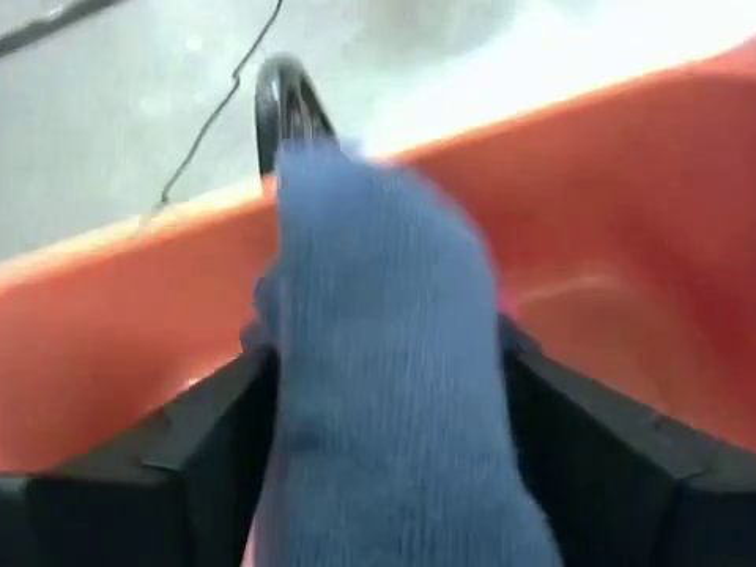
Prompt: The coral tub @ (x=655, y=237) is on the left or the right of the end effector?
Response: Right

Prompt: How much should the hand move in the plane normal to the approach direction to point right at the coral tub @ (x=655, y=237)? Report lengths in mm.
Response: 70 mm right, then 23 mm up

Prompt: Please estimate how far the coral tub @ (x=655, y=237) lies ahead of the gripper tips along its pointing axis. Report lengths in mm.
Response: 30 mm

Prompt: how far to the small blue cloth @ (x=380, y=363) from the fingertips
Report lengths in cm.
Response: 3.1 cm

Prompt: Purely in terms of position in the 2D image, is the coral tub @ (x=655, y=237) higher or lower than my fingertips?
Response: Higher

